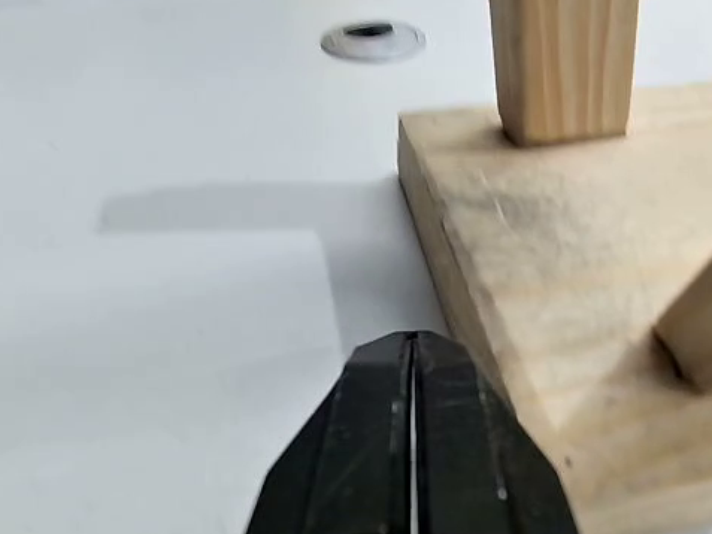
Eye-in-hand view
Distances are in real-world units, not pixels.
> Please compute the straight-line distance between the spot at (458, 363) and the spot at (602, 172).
3.0 inches
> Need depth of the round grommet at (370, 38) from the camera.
10.4 inches
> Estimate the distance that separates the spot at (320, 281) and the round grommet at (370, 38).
7.2 inches
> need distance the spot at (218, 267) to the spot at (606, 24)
5.0 inches
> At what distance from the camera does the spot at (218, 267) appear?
5.6 inches
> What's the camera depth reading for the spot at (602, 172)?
4.9 inches
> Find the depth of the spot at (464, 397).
2.9 inches
